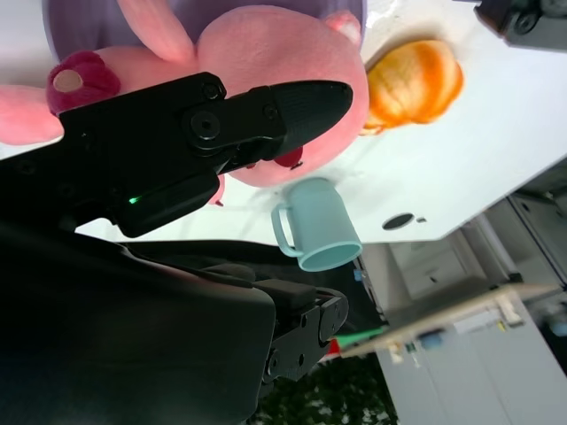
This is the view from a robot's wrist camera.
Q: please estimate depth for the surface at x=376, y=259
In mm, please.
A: About 2235 millimetres
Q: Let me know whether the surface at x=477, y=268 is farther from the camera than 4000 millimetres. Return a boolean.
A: False
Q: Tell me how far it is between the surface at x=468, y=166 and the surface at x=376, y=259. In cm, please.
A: About 179.3 centimetres
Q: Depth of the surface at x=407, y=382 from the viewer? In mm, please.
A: About 2283 millimetres
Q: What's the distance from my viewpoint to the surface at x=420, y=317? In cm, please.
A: About 201.0 centimetres
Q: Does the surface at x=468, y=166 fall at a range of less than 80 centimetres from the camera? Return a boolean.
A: True
